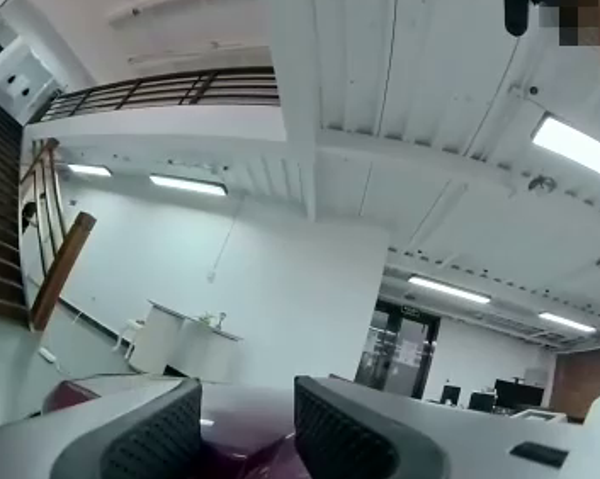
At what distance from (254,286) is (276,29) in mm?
2491

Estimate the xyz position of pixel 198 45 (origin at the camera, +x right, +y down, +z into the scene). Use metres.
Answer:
(-2.138, -4.600, 4.888)

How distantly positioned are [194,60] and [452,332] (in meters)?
8.331

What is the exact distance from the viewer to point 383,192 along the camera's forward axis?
8.974 feet

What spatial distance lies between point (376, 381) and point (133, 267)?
493.9cm

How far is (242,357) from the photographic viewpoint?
2625mm

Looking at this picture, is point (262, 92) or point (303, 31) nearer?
point (303, 31)

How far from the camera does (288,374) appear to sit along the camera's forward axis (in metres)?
2.547

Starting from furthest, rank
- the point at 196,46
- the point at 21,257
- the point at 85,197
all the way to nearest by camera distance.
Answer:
the point at 196,46 → the point at 85,197 → the point at 21,257

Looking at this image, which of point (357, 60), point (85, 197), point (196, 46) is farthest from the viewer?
point (196, 46)

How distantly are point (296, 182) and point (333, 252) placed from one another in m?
0.933

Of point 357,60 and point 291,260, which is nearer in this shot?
point 357,60

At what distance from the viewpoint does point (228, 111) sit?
2353 millimetres

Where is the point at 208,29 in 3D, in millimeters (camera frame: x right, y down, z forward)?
(-1764, -4658, 4533)

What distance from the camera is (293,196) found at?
3308mm

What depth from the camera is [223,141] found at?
2.298m

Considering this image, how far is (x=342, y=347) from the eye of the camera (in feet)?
8.763

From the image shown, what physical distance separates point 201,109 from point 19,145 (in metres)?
3.923

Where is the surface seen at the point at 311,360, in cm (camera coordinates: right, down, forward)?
(16.0, 129.3, 261.1)

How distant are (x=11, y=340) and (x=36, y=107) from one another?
654.8cm

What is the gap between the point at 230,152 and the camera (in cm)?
239.9

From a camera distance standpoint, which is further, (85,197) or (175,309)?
(85,197)

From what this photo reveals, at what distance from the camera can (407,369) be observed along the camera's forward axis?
4.859 metres
